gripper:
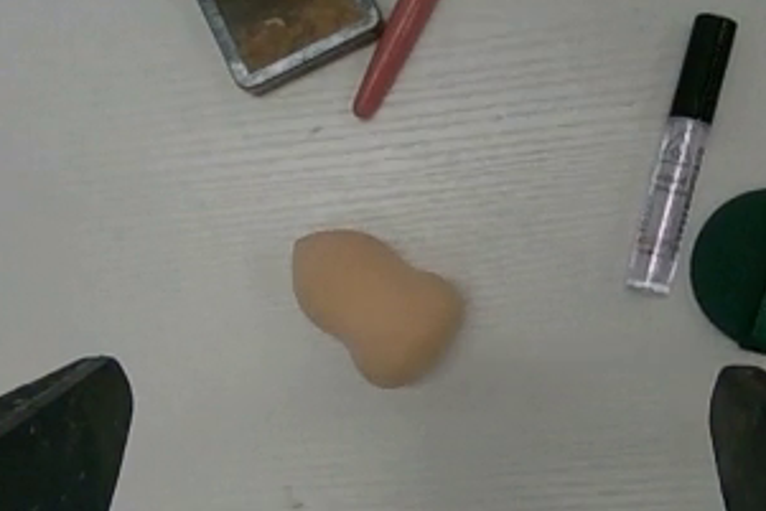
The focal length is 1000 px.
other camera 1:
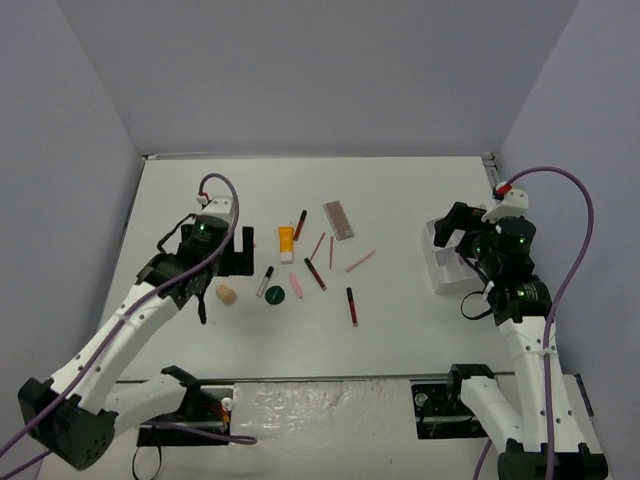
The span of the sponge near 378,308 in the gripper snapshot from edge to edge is 3.3cm.
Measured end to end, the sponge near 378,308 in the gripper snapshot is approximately 5.4cm.
